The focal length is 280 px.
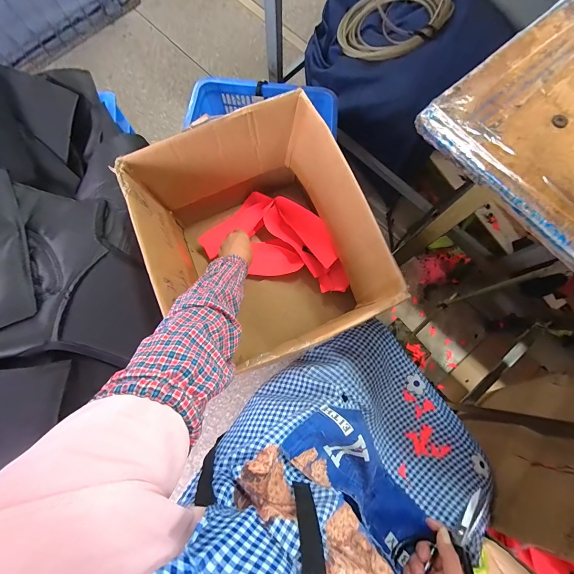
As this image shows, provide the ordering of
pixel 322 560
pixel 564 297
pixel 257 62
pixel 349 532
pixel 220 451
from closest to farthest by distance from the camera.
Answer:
1. pixel 322 560
2. pixel 349 532
3. pixel 220 451
4. pixel 564 297
5. pixel 257 62

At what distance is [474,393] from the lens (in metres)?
0.745

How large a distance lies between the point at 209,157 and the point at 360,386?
50.6 centimetres

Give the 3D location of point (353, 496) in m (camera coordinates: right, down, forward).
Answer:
(0.087, 0.276, 0.365)

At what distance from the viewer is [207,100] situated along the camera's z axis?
844mm

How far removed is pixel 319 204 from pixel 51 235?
0.507 metres

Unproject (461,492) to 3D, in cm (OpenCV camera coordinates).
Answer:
(28.7, 33.8, 45.8)

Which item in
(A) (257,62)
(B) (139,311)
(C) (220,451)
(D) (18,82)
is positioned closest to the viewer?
(C) (220,451)

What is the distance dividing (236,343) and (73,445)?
223 mm

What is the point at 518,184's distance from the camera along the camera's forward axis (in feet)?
0.808

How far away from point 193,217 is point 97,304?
326 mm

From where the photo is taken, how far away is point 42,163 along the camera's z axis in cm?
56.3

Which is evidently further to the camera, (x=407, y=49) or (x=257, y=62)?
(x=257, y=62)

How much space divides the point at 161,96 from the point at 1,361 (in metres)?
1.235

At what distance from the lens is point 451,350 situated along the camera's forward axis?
0.958m

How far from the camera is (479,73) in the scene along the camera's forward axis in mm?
272

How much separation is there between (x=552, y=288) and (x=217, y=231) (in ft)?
3.159

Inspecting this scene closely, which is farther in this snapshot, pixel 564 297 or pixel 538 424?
pixel 564 297

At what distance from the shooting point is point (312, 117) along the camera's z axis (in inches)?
18.55

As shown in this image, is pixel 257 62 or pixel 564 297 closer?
pixel 564 297

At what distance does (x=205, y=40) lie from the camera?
1244 mm

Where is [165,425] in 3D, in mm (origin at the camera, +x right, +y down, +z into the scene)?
(-96, 109, 220)

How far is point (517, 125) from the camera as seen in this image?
260mm
